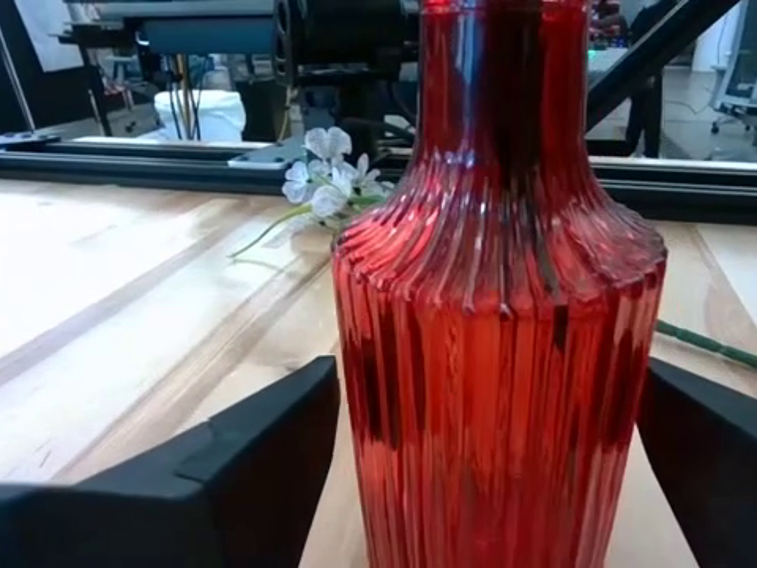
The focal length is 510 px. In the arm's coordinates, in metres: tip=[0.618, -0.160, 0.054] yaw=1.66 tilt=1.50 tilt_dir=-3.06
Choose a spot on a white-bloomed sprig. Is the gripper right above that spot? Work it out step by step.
White-bloomed sprig: pixel (319, 166)
Going straight down, the gripper lands at: (474, 547)
Offset right in the picture ≈ -0.094 m
Offset up in the picture ≈ 0.261 m
Picture right, in the arm's axes = (cos(yaw), sin(yaw)) = (cos(1.66), sin(1.66)) = (-0.089, 0.996)
Picture up, in the arm's axes = (-sin(yaw), cos(yaw)) = (-0.996, -0.089)
Move = offset right × picture right + offset up × picture up = -0.094 × (-0.089, 0.996) + 0.261 × (-0.996, -0.089) = (-0.252, -0.117) m
New position = tip + move = (0.618, -0.160) + (-0.252, -0.117) = (0.366, -0.277) m
Length of the move = √((-0.252)² + (-0.117)²) = 0.278 m
Lined up (within 0.02 m)? 0.278 ≥ 0.02, so no
